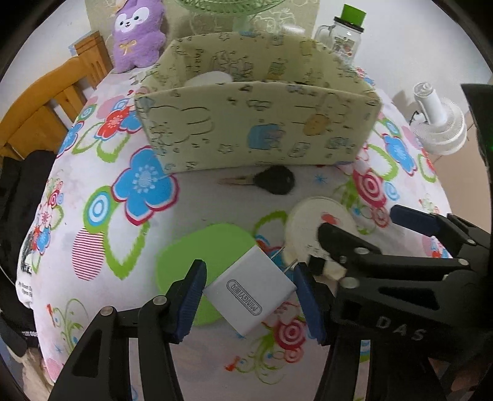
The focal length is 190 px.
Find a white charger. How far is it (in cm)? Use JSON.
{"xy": [251, 291], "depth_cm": 10.3}
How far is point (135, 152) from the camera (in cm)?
18.7
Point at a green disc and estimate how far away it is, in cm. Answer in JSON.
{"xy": [185, 256], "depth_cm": 14.6}
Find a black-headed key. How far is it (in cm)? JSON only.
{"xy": [271, 180], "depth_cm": 17.9}
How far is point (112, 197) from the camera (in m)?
0.166
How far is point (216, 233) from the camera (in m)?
0.156
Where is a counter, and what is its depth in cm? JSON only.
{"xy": [102, 271], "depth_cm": 13.8}
